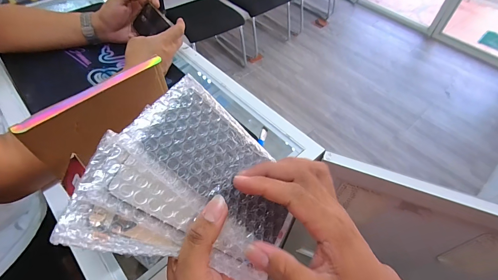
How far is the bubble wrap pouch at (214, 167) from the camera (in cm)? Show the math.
Edges: (147, 108), (279, 238)
True span ~ 16.9 cm
Span in pixels = sqrt((279 - 147)**2 + (238 - 108)**2) = 185 px
Focal length ~ 270 px
Distance from the camera = focal length * true span / span in pixels = 270 * 16.9 / 185 = 24.7 cm
